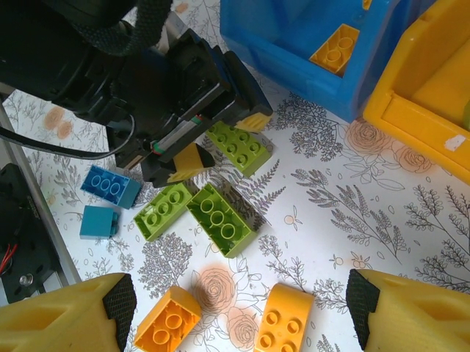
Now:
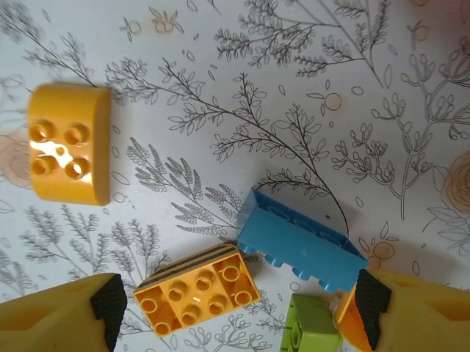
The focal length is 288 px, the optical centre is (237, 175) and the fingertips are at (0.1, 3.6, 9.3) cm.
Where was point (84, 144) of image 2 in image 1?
[295, 333]
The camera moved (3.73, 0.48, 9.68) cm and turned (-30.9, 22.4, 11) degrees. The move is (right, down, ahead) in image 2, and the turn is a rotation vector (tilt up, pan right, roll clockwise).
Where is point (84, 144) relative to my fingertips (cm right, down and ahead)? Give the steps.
Same point in image 1: (295, 333)
Lens distortion: small
Corrected for the turn = (295, 333) rotated by (30.9, -22.4, -11) degrees = (190, 161)
Disparity in x = 190 - 84 = 106 px
Pixels from centre = 190 - 237 = -47 px
Depth = (focal length × move right - pixels from centre × move ahead) / disparity = (288 × 3.73 - (-47) × 9.68) / 106 = (1074.24 - (-454.96)) / 106 = 1529.2 / 106 = 14.4 cm
Right of the camera = (x - centre x) × depth / focal length = (84 - 237) × 14.4 / 288 = -7.7 cm
Down from the camera = (y - centre y) × depth / focal length = (144 - 175) × 14.4 / 288 = -1.6 cm
From the fingertips = (right, down, depth) - fingertips = (-7.7, -1.6, 14.4) - (0.1, 3.6, 9.3) = (-7.8, -5.2, 5.1) cm
Would closing now pinch that exact spot? no
